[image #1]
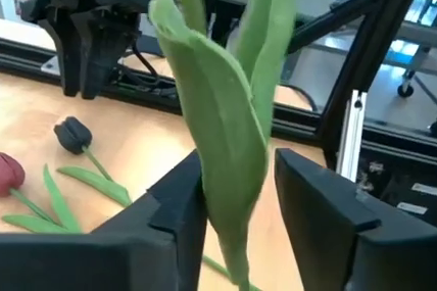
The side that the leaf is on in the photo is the left.
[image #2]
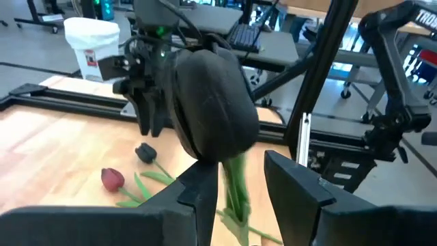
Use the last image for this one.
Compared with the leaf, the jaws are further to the right in the image.
